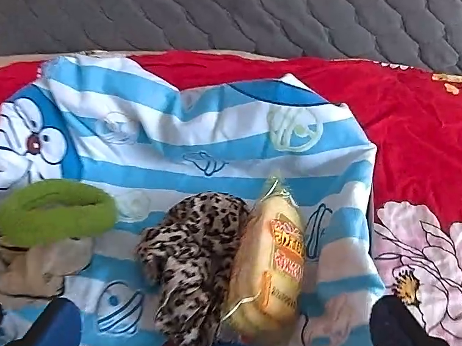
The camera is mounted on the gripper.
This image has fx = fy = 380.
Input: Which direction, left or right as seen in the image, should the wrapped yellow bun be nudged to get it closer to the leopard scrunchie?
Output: Left.
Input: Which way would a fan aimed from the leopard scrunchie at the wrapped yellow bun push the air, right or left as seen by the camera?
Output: Right.
